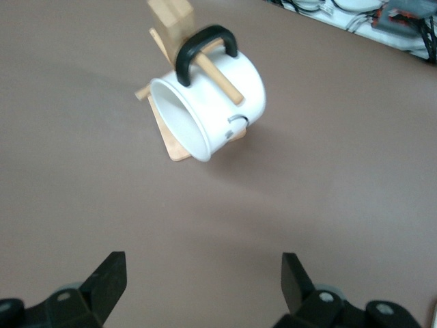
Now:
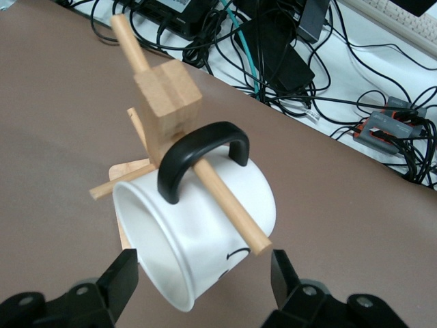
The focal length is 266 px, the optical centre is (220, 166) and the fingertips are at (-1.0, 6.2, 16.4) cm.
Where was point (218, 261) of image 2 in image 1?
[223, 123]
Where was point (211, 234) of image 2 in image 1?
[215, 104]
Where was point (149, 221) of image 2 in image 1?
[178, 110]
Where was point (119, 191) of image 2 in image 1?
[154, 89]
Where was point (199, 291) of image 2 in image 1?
[213, 143]
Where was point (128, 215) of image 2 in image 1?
[163, 108]
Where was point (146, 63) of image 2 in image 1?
out of view
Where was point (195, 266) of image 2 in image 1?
[207, 126]
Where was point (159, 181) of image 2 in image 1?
[177, 73]
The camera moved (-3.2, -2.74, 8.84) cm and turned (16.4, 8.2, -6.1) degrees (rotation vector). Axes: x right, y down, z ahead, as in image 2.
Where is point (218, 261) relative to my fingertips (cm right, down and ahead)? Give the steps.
In image 1: (223, 123)
Lens distortion: small
Without the rotation = (223, 123) rotated by (-16.4, -8.2, 6.1) degrees = (185, 198)
Disparity in y = 198 − 261 = -63 px
Pixels from centre = 198 − 166 = 32 px
Depth = (focal length × move down − pixels from centre × move ahead) ÷ disparity = (266 × (-2.74) − 32 × 8.84) ÷ (-63) = (-728.84 − 282.88) ÷ (-63) = -1011.72 ÷ (-63) = 16.1 cm
Right of the camera = (x − centre x) × depth ÷ focal length = (218 − 220) × 16.1 ÷ 266 = -0.1 cm
Down from the camera = (y − centre y) × depth ÷ focal length = (261 − 166) × 16.1 ÷ 266 = 5.8 cm
Offset = (right, down, depth) − fingertips = (-0.1, 5.8, 16.1) − (-1.0, 6.2, 16.4) = (0.9, -0.4, -0.3) cm
Is that point where the fingertips would close? yes
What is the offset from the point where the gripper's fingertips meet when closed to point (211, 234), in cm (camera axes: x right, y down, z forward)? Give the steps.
In image 1: (215, 104)
Lens distortion: small
Without the rotation = (215, 104) rotated by (-16.4, -8.2, 6.1) degrees = (180, 179)
Disparity in y = 179 − 234 = -55 px
Pixels from centre = 179 − 166 = 13 px
Depth = (focal length × move down − pixels from centre × move ahead) ÷ disparity = (266 × (-2.74) − 13 × 8.84) ÷ (-55) = (-728.84 − 114.92) ÷ (-55) = -843.76 ÷ (-55) = 15.3 cm
Right of the camera = (x − centre x) × depth ÷ focal length = (211 − 220) × 15.3 ÷ 266 = -0.5 cm
Down from the camera = (y − centre y) × depth ÷ focal length = (234 − 166) × 15.3 ÷ 266 = 3.9 cm
Offset = (right, down, depth) − fingertips = (-0.5, 3.9, 15.3) − (-1.0, 6.2, 16.4) = (0.5, -2.3, -1.1) cm
Is that point where the fingertips would close? no
